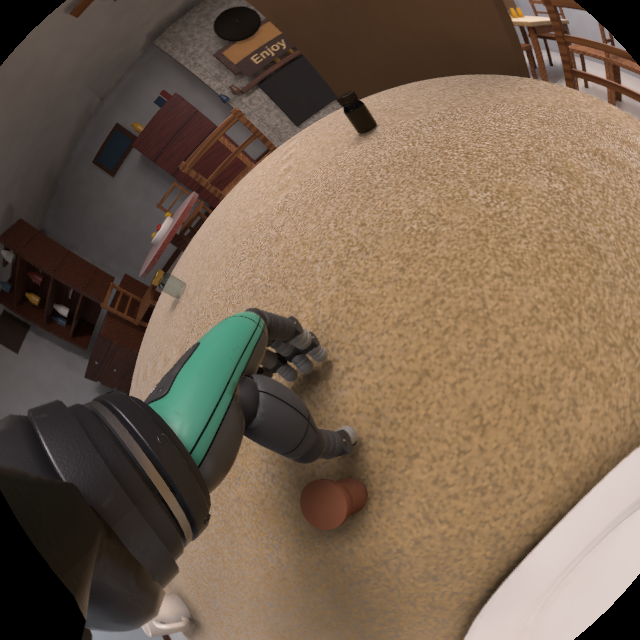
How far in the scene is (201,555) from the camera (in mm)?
200

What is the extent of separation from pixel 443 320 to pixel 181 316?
1.779ft

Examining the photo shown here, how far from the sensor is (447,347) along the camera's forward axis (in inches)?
6.48

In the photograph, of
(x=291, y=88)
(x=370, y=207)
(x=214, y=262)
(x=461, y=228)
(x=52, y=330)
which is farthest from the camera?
(x=291, y=88)

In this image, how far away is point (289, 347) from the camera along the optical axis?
0.203 metres

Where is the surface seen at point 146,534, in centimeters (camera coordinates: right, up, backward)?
(-3.8, -4.7, -2.9)

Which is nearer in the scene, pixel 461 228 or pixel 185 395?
pixel 185 395

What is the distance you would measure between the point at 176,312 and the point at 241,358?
564mm

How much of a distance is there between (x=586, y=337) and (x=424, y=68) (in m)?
0.951

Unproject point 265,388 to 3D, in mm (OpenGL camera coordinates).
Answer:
(-22, -28, -96)

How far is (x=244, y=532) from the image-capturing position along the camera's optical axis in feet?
0.616

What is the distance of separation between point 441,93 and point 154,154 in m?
3.933

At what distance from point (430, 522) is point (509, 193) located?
292 millimetres

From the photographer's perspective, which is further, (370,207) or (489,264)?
(370,207)

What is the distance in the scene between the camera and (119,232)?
3442 mm

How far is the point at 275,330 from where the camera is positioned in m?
0.154

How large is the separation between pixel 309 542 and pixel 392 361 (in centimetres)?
17.6

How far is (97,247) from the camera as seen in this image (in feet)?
11.084

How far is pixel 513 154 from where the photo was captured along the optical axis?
17.8 centimetres

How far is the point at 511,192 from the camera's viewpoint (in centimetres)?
17.0

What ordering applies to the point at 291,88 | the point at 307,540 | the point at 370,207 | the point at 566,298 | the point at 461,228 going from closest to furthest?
1. the point at 566,298
2. the point at 307,540
3. the point at 461,228
4. the point at 370,207
5. the point at 291,88

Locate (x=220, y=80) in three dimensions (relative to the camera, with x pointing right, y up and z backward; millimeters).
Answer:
(-1407, 3386, -2085)

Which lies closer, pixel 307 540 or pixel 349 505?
pixel 349 505
